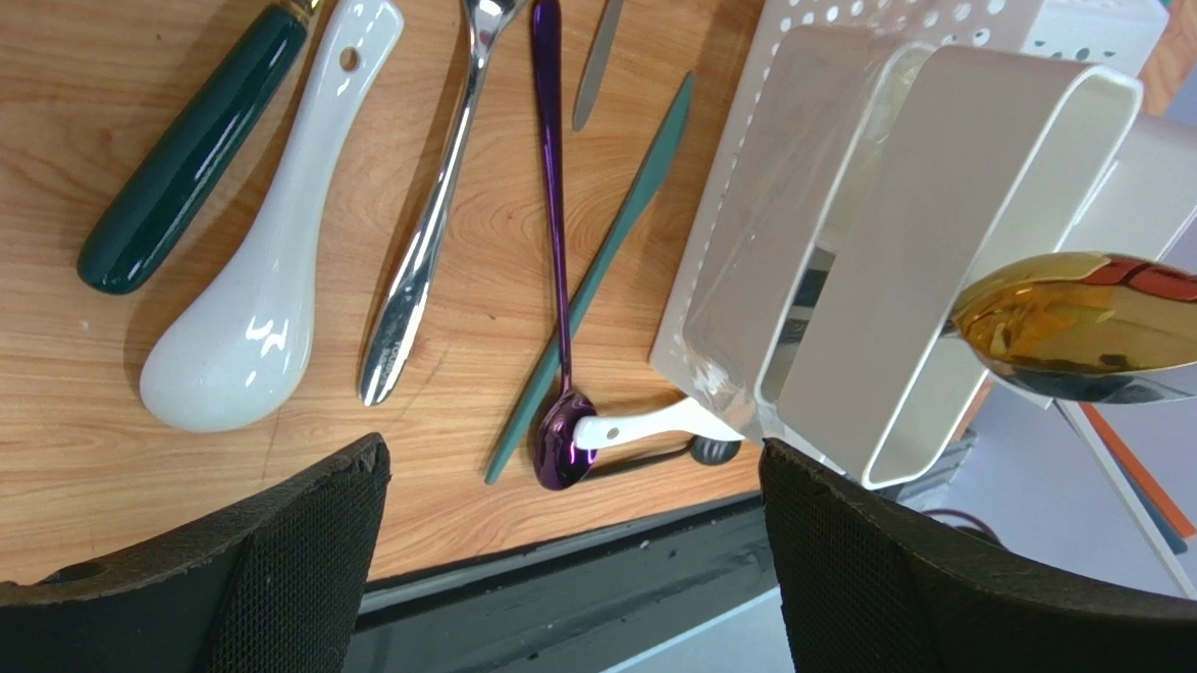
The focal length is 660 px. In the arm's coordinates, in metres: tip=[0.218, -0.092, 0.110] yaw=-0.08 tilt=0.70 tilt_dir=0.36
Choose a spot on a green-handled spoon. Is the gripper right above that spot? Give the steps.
Green-handled spoon: at (155, 205)
Where the gripper would land: (379, 278)
Offset right in the image ≈ -0.057 m
Offset up in the image ≈ 0.042 m
Image right, in the arm's axes = (cos(yaw), sin(yaw)) = (cos(-0.08), sin(-0.08)) = (0.997, -0.080)
Image up, in the arm's axes = (-sin(yaw), cos(yaw)) = (0.080, 0.997)
Move = offset right * image right + offset up * image up = -0.057 * (0.997, -0.080) + 0.042 * (0.080, 0.997) = (-0.053, 0.046) m
Goal = tip + move = (0.218, -0.092) + (-0.053, 0.046) = (0.165, -0.046) m
Distance to move = sqrt((-0.053)^2 + 0.046^2) = 0.070 m
Lined up (within 0.02 m)? 0.070 >= 0.02, so no
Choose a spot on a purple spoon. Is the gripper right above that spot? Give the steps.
Purple spoon: at (563, 462)
Where the gripper would land: (379, 278)
Offset right in the image ≈ 0.069 m
Offset up in the image ≈ -0.114 m
Image right, in the arm's axes = (cos(yaw), sin(yaw)) = (cos(-0.08), sin(-0.08)) = (0.997, -0.080)
Image up, in the arm's axes = (-sin(yaw), cos(yaw)) = (0.080, 0.997)
Move = offset right * image right + offset up * image up = 0.069 * (0.997, -0.080) + (-0.114) * (0.080, 0.997) = (0.060, -0.119) m
Goal = tip + move = (0.218, -0.092) + (0.060, -0.119) = (0.278, -0.211) m
Distance to move = sqrt(0.060^2 + (-0.119)^2) = 0.133 m
Lined up (within 0.02 m)? 0.133 >= 0.02, so no
